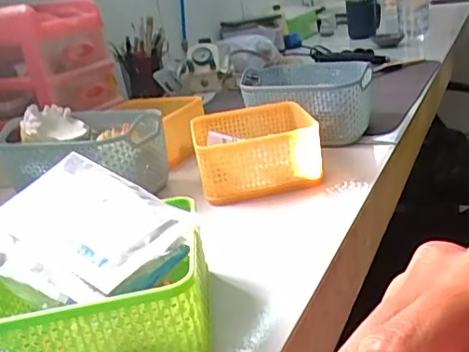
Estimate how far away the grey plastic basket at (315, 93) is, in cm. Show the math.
Edges: (242, 99), (372, 95)
Real size ≈ 17.5 cm
Size in the image = sqrt((372 - 242)^2 + (99 - 95)^2) = 130 px
Focal length ≈ 520 px
Depth = focal length * real size / size in the image = 520 * 17.5 / 130 = 70.0 cm
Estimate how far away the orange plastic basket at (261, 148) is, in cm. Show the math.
Edges: (197, 163), (320, 138)
Real size ≈ 14.4 cm
Size in the image = sqrt((320 - 197)^2 + (163 - 138)^2) = 126 px
Depth = focal length * real size / size in the image = 520 * 14.4 / 126 = 59.4 cm
